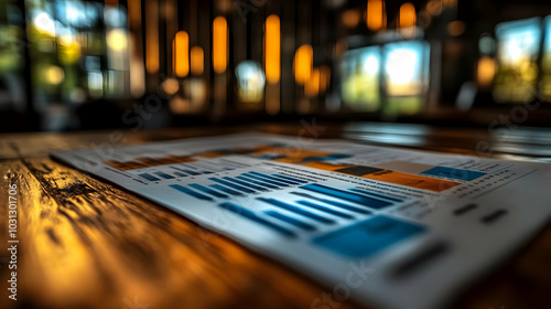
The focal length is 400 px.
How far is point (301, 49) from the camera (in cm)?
246.1
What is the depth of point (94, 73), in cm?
212.9
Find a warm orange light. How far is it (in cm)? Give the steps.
Pixel: (272, 49)
Opposite edges: (272, 14), (272, 83)
Apparent span = 83 - 14 = 69 px
Actual span ≈ 40.0 cm
Depth = focal length · actual span / apparent span = 400 · 40.0 / 69 = 231.9 cm
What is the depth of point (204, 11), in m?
2.240
